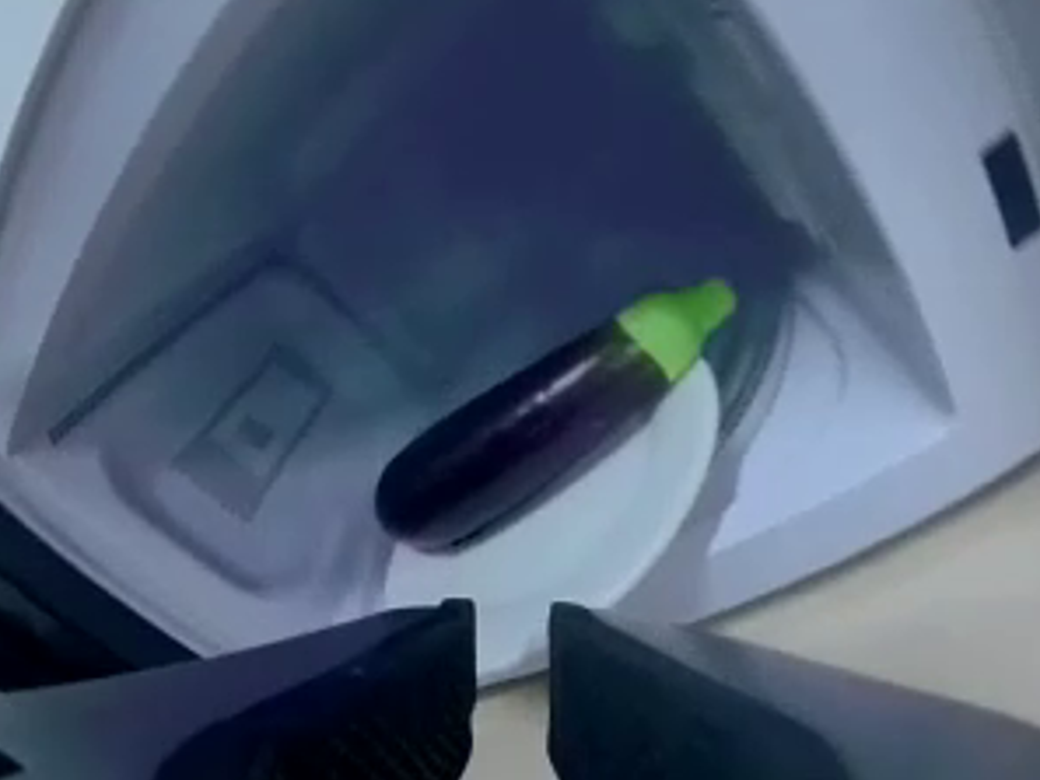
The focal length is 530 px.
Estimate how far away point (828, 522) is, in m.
0.14
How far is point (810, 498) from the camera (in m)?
0.14
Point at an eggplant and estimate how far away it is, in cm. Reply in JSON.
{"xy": [558, 414], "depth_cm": 20.0}
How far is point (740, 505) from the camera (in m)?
0.16
